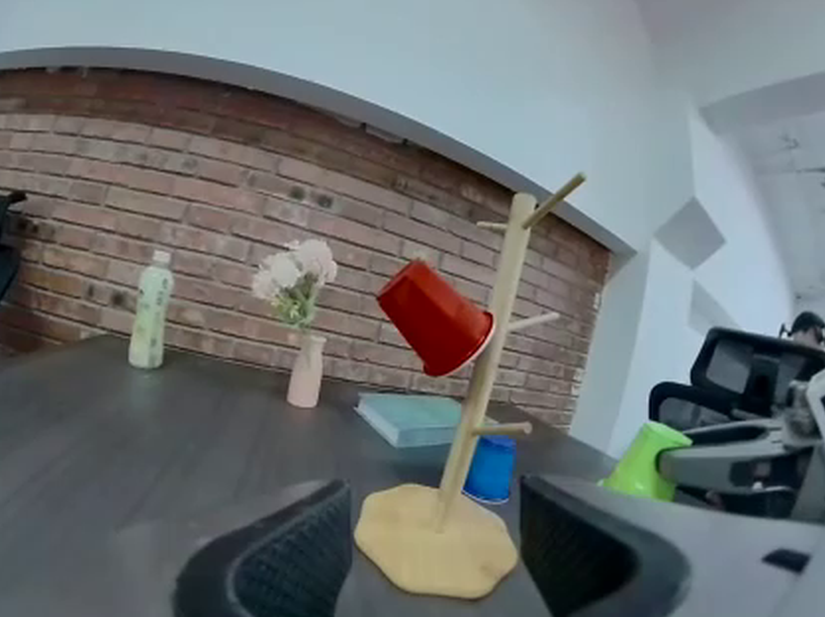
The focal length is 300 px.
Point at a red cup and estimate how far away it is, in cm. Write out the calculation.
Location: (450, 329)
Edges: (393, 278), (472, 357)
Apparent span = sqrt((472 - 393)**2 + (357 - 278)**2) = 112 px
Actual span ~ 8.0 cm
Depth = focal length * actual span / apparent span = 300 * 8.0 / 112 = 21.4 cm
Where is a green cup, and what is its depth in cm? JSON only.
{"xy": [634, 477], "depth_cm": 20.6}
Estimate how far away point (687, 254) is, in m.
1.016
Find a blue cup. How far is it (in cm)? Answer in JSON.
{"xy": [493, 463], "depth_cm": 36.0}
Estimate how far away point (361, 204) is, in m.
0.740
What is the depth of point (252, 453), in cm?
31.7
